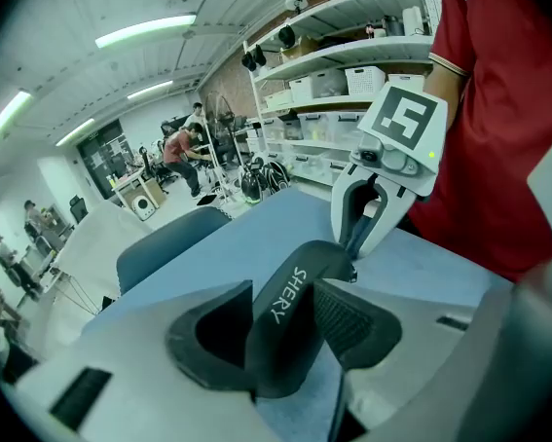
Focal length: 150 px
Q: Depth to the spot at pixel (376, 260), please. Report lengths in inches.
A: 7.2
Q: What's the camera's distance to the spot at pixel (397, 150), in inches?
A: 4.5
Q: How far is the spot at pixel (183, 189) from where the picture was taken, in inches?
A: 117.4
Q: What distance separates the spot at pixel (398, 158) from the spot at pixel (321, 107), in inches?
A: 62.1
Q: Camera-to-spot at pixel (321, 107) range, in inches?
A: 47.6
